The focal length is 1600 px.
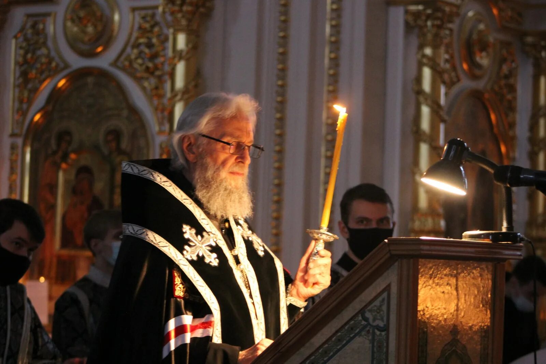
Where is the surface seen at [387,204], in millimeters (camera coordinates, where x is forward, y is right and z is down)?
(8129, 581, 113)

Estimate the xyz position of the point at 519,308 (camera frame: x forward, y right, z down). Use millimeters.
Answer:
(8939, 1377, 708)

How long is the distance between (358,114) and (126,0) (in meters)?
2.59

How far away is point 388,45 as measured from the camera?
454 inches

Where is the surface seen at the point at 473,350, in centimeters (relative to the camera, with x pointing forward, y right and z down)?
(406, 51, 43)

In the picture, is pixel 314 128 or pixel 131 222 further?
pixel 314 128

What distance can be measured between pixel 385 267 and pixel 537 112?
38.0 ft

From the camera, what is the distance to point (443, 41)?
12.2m

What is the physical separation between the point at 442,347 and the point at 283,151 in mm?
7306

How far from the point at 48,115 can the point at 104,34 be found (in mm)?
935

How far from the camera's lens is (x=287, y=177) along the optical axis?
11.2 metres

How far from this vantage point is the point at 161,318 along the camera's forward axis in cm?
538

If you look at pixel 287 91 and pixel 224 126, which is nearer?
pixel 224 126

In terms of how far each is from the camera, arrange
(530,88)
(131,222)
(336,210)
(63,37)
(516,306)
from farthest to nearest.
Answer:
(530,88)
(63,37)
(336,210)
(516,306)
(131,222)

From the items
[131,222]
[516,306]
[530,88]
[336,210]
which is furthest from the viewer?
[530,88]

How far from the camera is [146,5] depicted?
12526mm

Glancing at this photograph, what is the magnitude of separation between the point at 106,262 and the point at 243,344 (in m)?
2.80

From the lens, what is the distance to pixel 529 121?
1533cm

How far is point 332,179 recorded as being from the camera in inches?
207

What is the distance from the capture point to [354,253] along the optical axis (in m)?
8.06

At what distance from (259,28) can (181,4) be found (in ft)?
2.44

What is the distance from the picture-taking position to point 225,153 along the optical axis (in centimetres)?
611
